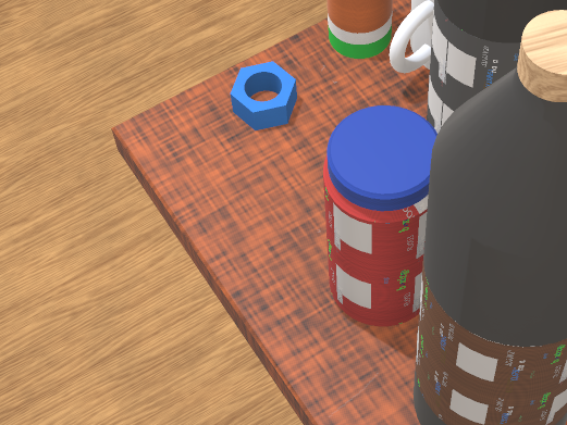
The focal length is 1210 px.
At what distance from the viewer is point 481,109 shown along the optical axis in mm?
470

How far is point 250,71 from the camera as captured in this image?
80.3 centimetres

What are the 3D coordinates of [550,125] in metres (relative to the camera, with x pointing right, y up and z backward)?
(0.098, 0.032, -0.443)

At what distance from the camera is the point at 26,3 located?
172.2cm

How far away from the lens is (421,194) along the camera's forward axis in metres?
0.607

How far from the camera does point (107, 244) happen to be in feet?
4.911

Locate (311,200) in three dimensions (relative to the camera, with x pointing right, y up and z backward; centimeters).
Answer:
(1.8, 0.8, -76.9)

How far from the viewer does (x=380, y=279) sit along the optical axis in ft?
2.179

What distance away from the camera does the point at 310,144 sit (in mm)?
793

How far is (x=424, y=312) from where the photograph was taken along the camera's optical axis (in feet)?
1.908

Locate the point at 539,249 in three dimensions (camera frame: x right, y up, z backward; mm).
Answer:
(100, -14, -469)

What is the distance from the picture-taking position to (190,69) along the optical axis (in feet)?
5.378
